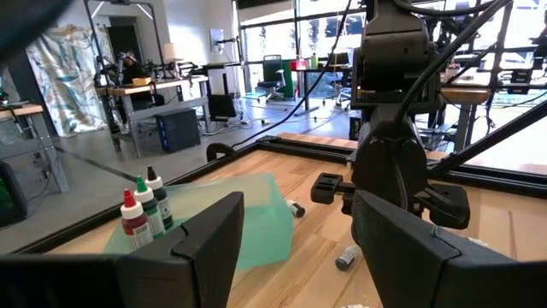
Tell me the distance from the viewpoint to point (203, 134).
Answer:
It's 3.983 m away.
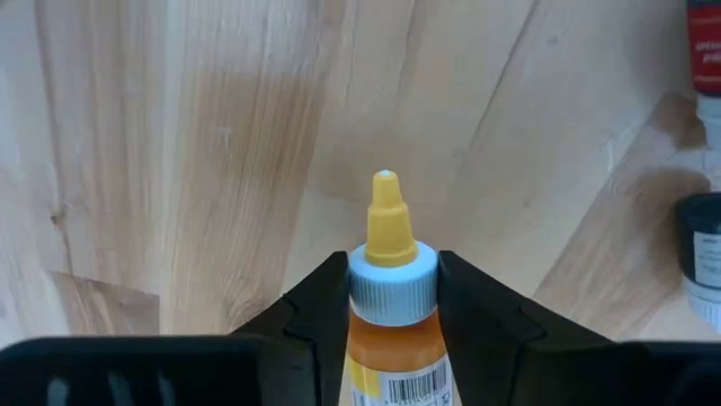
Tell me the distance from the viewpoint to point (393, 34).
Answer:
It's 0.091 m away.
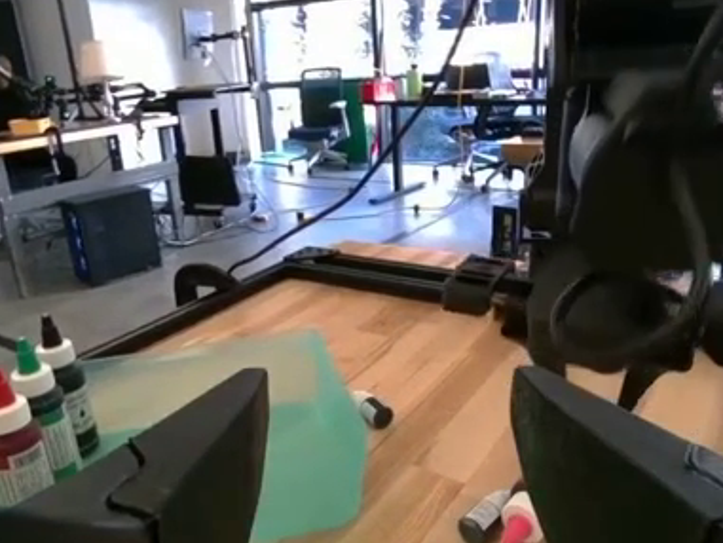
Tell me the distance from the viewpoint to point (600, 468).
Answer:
It's 0.076 m away.
